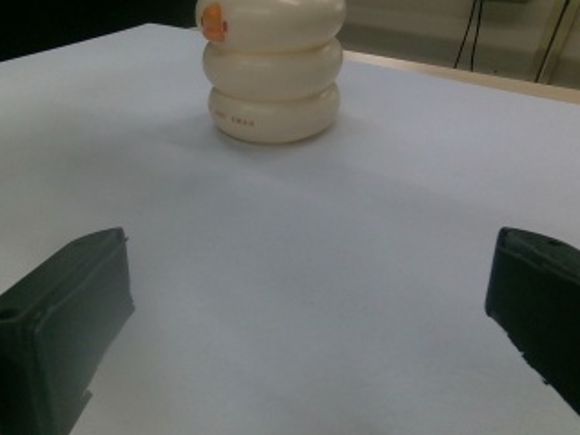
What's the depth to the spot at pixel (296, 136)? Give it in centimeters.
28.4 cm
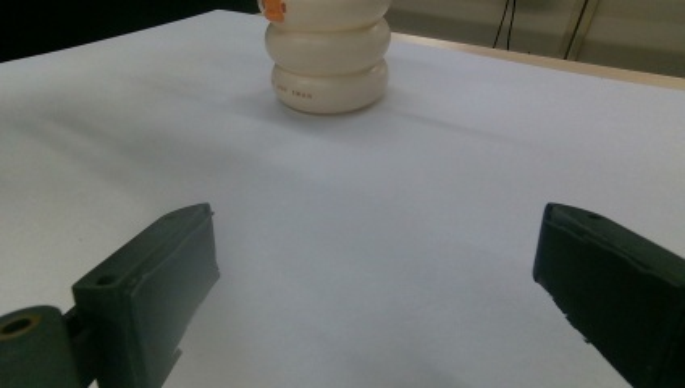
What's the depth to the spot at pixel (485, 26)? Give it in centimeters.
134.5 cm
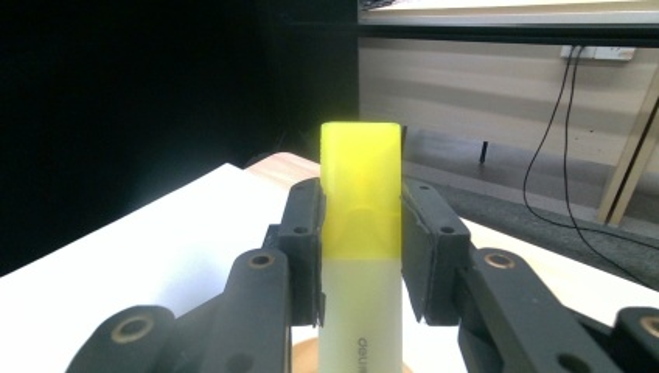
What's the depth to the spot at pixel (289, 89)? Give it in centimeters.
124.9 cm
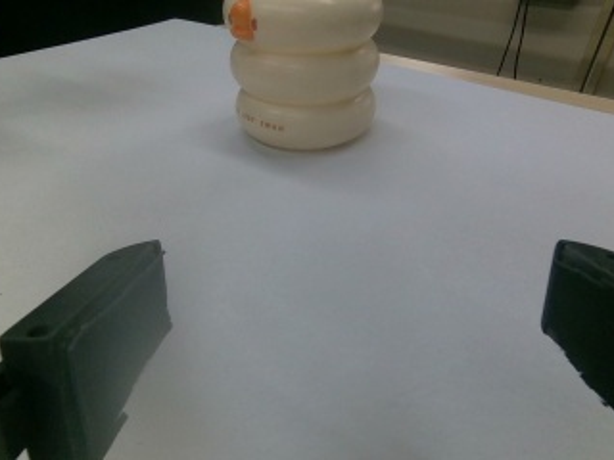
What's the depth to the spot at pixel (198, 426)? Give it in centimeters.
14.0 cm
